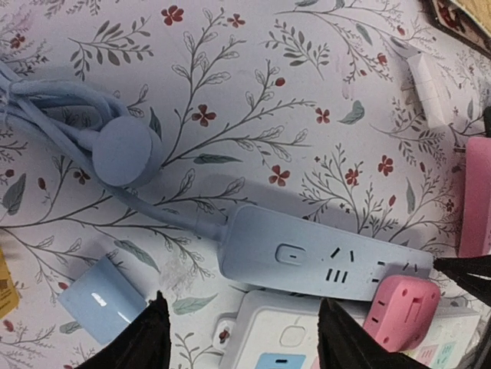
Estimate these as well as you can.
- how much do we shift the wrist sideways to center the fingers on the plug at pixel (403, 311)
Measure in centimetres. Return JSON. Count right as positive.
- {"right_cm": 11.1}
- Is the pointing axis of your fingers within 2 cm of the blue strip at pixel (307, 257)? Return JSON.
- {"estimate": false}
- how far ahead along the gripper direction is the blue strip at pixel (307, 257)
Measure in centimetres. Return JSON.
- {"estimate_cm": 5.1}
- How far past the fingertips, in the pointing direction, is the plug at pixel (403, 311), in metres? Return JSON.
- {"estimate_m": 0.029}
